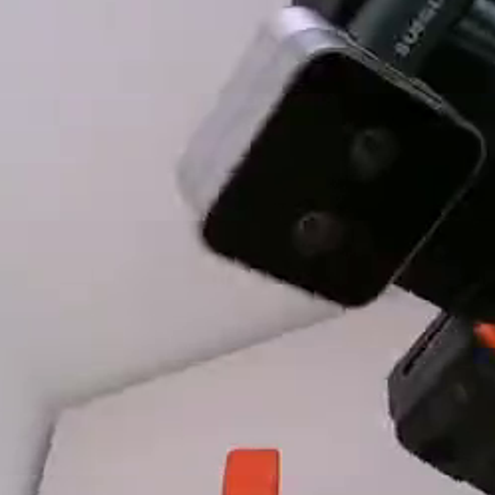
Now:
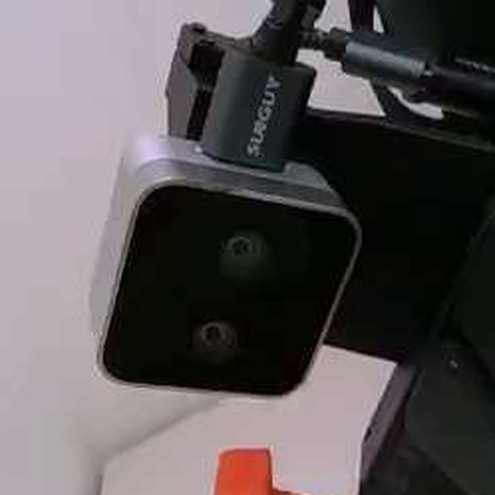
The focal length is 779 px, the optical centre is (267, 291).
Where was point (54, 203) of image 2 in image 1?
[51, 146]
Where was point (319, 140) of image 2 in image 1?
moved
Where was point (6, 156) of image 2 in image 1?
[11, 89]
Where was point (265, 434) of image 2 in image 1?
[224, 408]
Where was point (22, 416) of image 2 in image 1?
out of view
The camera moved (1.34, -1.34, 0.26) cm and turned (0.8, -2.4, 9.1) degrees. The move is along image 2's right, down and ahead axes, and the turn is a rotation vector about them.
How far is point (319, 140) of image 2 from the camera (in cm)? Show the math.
Same point in image 1: it moved, so can't triangulate
Depth by eye ≈ 14.6 cm
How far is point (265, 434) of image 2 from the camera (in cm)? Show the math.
Same point in image 1: (224, 408)
Lens distortion: small
With the camera's turn undone = (224, 408) rotated by (-0.8, 2.4, -9.1) degrees = (276, 422)
Shift in y = 422 − 434 = -12 px
Pixels from centre = 422 − 291 = 131 px
Depth = (focal length × move down − pixels from centre × move ahead) / shift = (779 × (-1.34) − 131 × 0.26) / (-12) = (-1043.86 − 34.06) / (-12) = -1077.92 / (-12) = 89.8 cm
